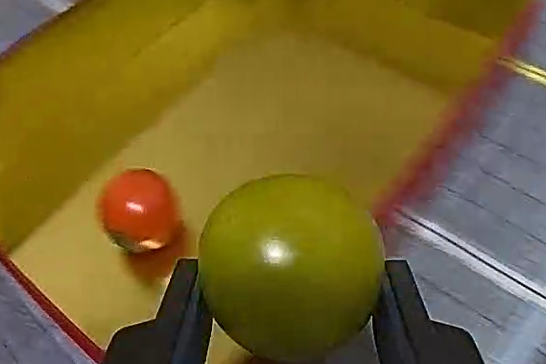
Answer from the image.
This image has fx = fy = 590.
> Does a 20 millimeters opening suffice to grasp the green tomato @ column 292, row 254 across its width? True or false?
false
